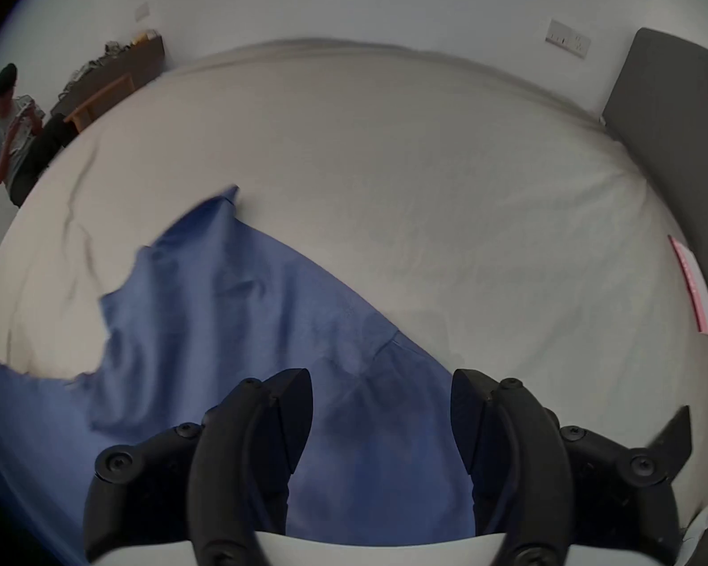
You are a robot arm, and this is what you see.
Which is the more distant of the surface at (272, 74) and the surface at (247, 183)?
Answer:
surface at (272, 74)
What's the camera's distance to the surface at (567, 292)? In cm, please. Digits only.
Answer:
16.7
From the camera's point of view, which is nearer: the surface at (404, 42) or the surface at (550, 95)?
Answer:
surface at (550, 95)
